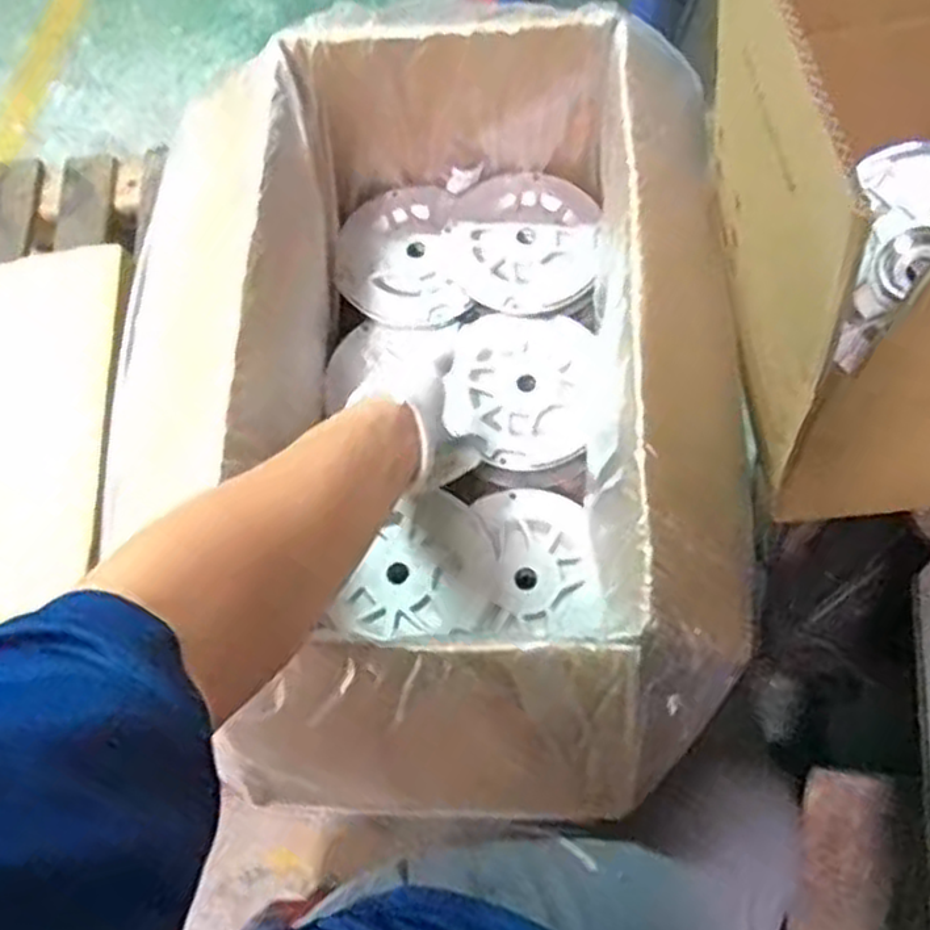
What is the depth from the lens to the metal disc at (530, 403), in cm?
71.8
